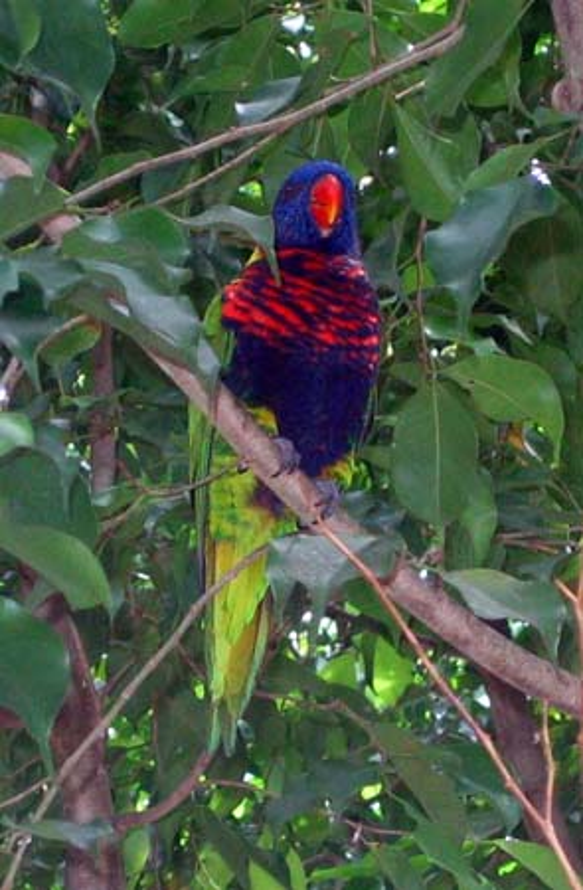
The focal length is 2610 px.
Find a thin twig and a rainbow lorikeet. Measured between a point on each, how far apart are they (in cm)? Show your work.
Thin twig: at (291, 115), depth ≈ 105.3 cm
Rainbow lorikeet: at (289, 398), depth ≈ 131.4 cm
Difference in the image plane ≈ 11.0 cm
Depth difference = 131.4 - 105.3 = 26.1 cm
Distance = sqrt(difference in the image plane^2 + depth difference^2) = sqrt(11.0^2 + 26.1^2) = 28.3 cm
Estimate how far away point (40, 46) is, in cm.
97.3
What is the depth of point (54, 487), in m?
1.016
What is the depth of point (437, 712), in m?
1.550
